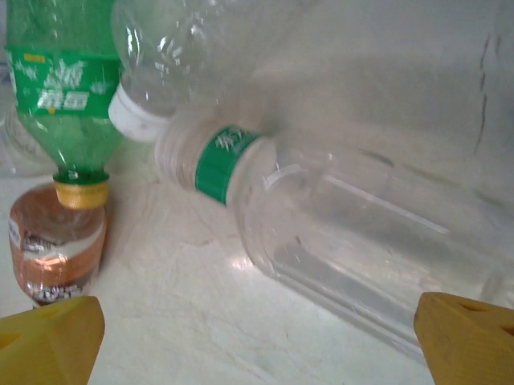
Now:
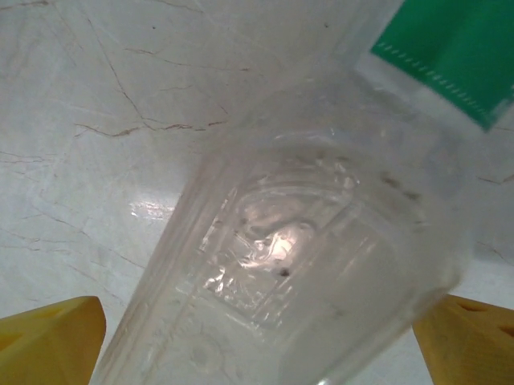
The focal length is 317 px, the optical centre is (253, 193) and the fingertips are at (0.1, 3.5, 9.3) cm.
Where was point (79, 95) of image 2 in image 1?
[180, 225]
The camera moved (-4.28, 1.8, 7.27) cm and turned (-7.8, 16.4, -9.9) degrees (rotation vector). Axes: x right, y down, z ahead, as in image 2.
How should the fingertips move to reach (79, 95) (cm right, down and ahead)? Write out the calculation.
Same point in image 1: (180, 225)
Lens distortion: small
Corrected for the turn = (180, 225) rotated by (7.8, -16.4, 9.9) degrees = (74, 160)
Parallax in y = 160 - 95 = 65 px
Pixels from centre = 160 - 193 = -33 px
Depth = (focal length × move down - pixels from centre × move ahead) / parallax = (317 × 1.8 - (-33) × 7.27) / 65 = (570.6 - (-239.91)) / 65 = 810.51 / 65 = 12.5 cm
Right of the camera = (x - centre x) × depth / focal length = (79 - 253) × 12.5 / 317 = -6.9 cm
Down from the camera = (y - centre y) × depth / focal length = (95 - 193) × 12.5 / 317 = -3.9 cm
From the fingertips = (right, down, depth) - fingertips = (-6.9, -3.9, 12.5) - (0.1, 3.5, 9.3) = (-7.0, -7.4, 3.2) cm
Would closing now pinch that exact spot? no
